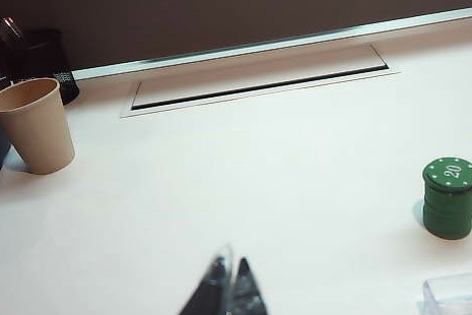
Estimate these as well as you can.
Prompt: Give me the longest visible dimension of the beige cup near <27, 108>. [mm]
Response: 108 mm

